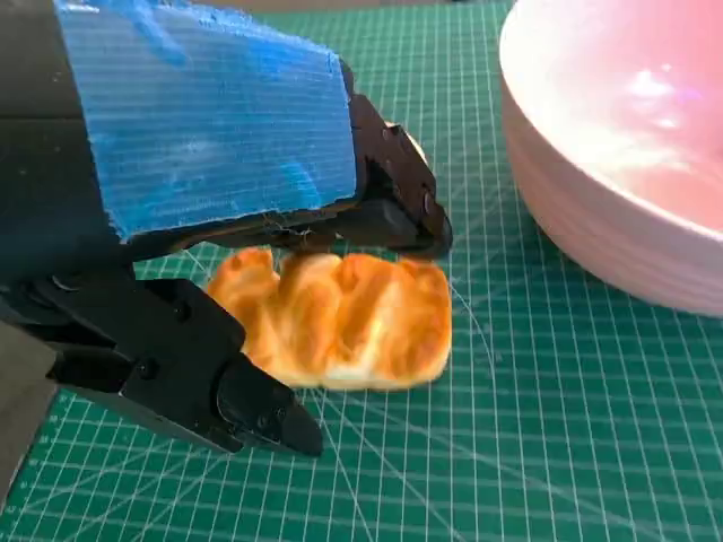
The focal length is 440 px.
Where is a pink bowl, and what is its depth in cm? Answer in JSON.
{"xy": [633, 136], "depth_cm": 25.4}
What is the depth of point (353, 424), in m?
0.200
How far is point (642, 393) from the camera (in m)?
0.194
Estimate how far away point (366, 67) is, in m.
0.352
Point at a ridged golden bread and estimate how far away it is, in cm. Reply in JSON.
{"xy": [339, 316], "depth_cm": 18.4}
